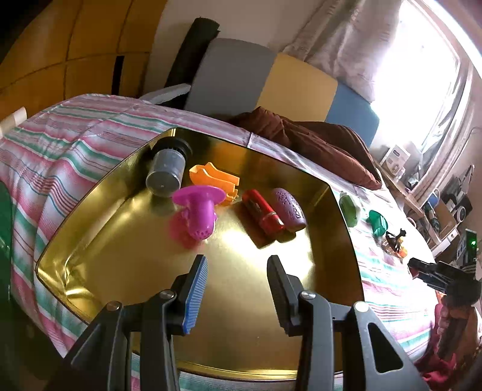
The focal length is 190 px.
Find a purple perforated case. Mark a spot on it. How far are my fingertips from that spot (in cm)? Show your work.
Where the fingertips would meet: pixel (236, 257), depth ~ 13.1 cm
Purple perforated case: pixel (289, 209), depth ~ 23.8 cm
Ahead = object depth - fingertip depth = 23.8 - 13.1 = 10.7 cm
Right of the fingertips ~ 7.0 cm
Down from the fingertips ~ -3.5 cm
Straight-line distance = sqrt(ahead**2 + right**2 + down**2) = sqrt(10.7**2 + 7.0**2 + (-3.5)**2) = 13.3 cm
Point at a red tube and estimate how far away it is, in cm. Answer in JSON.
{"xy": [264, 215], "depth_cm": 22.3}
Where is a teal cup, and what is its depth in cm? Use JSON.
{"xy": [378, 223], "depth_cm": 35.3}
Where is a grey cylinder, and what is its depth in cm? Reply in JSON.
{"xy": [167, 170], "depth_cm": 19.0}
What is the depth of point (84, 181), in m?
0.195
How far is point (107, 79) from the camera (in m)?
0.654
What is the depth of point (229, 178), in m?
0.239
